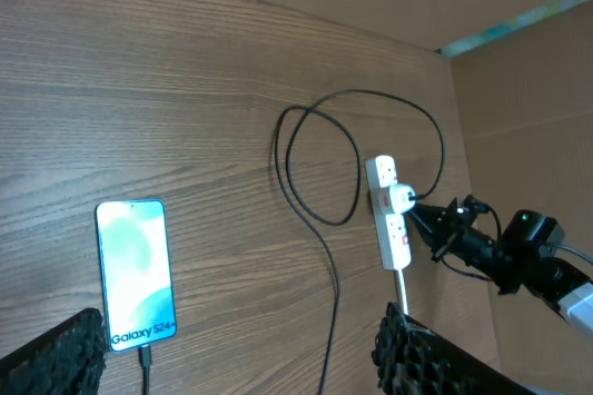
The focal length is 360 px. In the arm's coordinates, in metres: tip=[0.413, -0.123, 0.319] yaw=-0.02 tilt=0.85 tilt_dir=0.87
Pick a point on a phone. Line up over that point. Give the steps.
Phone: pixel (134, 252)
Going straight down, the gripper lands at: (56, 277)
Error right in the picture ≈ 0.073 m
Error up in the picture ≈ 0.027 m
Picture right, in the arm's axes = (cos(yaw), sin(yaw)) = (cos(-0.02), sin(-0.02)) = (1.000, -0.020)
Picture up, in the arm's axes = (-sin(yaw), cos(yaw)) = (0.020, 1.000)
Move = error right · picture right + error up · picture up = 0.073 · (1.000, -0.020) + 0.027 · (0.020, 1.000) = (0.074, 0.026) m
Goal = tip + move = (0.413, -0.123) + (0.074, 0.026) = (0.487, -0.097) m
Length of the move = √(0.074² + 0.026²) = 0.078 m
Lined up to begin with (within 0.02 m)? 0.078 ≥ 0.02, so no
